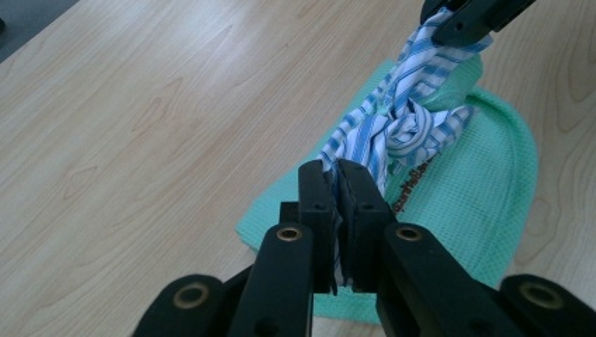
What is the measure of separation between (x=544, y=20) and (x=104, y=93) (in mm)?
370

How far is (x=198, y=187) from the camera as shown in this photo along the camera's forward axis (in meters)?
0.21

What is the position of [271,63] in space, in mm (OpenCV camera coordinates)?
(-22, -89, 257)

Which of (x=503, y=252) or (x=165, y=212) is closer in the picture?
(x=503, y=252)

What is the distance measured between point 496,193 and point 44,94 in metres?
0.37

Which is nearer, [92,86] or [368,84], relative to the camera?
[368,84]

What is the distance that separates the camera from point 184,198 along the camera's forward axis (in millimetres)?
213

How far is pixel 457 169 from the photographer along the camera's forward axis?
0.19m

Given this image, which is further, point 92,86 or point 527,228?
point 92,86

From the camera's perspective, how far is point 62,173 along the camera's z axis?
0.772 feet

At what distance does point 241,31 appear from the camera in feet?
0.91

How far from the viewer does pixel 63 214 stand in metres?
0.22

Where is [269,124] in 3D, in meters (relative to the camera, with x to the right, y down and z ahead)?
(-0.022, -0.034, 0.231)

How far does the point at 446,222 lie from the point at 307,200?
0.439 feet

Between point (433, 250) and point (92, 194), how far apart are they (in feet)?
0.79

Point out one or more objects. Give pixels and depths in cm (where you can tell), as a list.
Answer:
- striped cloth (376, 138)
- green cloth (478, 190): 18.6 cm

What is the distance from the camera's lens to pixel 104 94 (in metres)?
0.27

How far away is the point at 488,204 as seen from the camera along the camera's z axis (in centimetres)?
18.2
